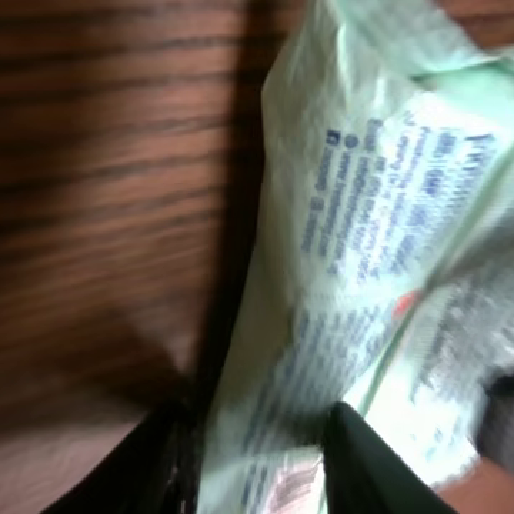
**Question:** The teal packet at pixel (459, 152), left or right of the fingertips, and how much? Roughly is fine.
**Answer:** 3cm right

